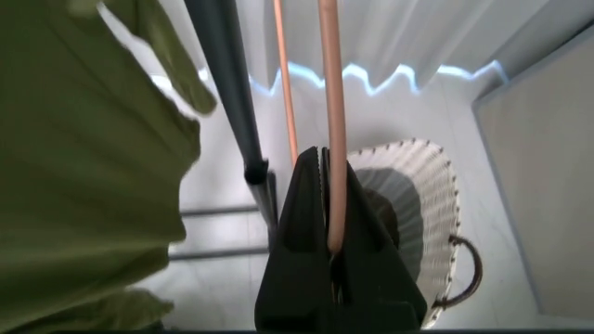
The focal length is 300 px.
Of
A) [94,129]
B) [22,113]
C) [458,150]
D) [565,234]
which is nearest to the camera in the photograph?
[22,113]

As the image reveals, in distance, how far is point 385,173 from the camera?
0.88 m

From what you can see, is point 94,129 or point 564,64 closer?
point 94,129

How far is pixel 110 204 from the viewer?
39.2 cm

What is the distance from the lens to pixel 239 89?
186 millimetres

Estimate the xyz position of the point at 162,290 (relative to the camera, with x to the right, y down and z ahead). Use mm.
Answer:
(-435, 407, 988)

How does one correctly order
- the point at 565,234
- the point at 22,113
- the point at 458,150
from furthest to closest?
1. the point at 458,150
2. the point at 565,234
3. the point at 22,113

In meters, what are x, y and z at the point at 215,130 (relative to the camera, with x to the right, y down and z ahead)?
(-0.302, -0.143, 1.157)

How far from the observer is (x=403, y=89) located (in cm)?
126.8

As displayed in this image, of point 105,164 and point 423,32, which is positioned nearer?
point 105,164

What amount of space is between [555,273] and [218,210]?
1143mm

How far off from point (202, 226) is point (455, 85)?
3.853 feet

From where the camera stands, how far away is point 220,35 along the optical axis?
14.1 cm

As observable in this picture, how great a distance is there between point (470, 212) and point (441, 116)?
1.313 feet

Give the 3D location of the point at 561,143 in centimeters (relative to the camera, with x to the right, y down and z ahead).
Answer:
(83.5, -7.6, 93.1)

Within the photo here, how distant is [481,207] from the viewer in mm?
1122

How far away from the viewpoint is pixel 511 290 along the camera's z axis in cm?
105.0

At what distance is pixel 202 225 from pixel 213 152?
27.3cm

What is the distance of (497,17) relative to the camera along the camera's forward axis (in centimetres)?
98.6

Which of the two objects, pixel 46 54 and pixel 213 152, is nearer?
pixel 46 54

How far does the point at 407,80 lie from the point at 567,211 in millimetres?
723

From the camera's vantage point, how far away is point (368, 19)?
3.046ft

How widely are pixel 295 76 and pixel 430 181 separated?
0.69 m
